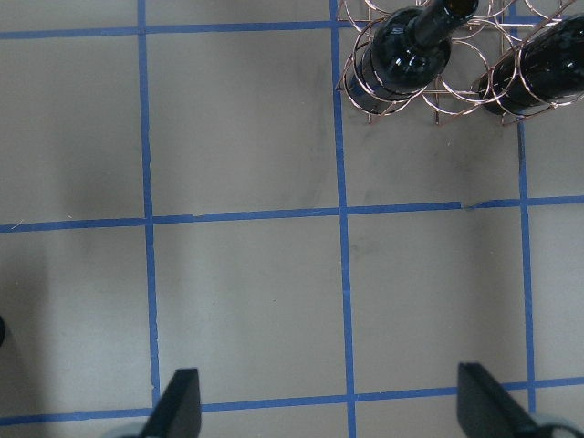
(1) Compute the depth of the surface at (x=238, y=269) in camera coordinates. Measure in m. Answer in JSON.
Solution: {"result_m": 0.531}
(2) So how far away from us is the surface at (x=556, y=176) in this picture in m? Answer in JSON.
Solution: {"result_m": 0.550}
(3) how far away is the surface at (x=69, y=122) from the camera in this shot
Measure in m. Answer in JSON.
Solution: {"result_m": 0.522}
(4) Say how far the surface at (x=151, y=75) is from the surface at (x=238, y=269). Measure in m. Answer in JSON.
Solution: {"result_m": 0.267}
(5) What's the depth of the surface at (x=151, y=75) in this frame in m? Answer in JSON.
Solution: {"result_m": 0.526}
